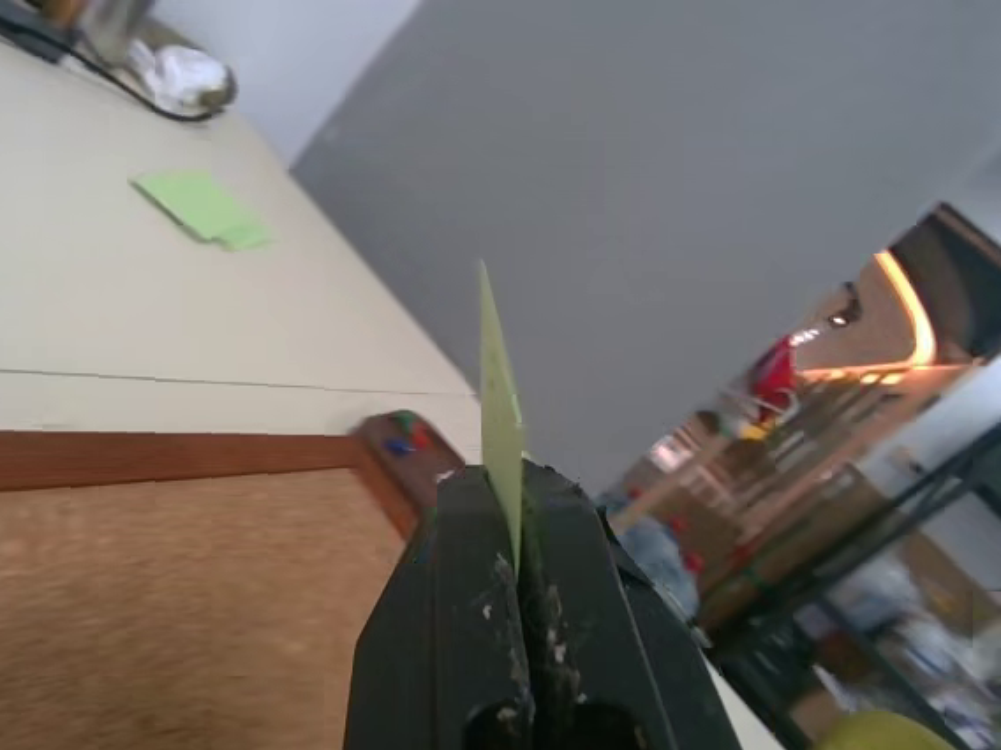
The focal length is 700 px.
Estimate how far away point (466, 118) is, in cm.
80.1
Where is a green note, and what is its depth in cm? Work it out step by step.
Position in the image: (187, 194)
Endpoints: (162, 172), (251, 247)
Size in pixels = sqrt((251 - 162)^2 + (247 - 172)^2) = 116 px
Real size: about 7.5 cm
Distance from the camera = focal length * real size / size in pixels = 700 * 7.5 / 116 = 45.3 cm
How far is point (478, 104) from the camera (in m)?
0.794
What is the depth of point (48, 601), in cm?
16.2
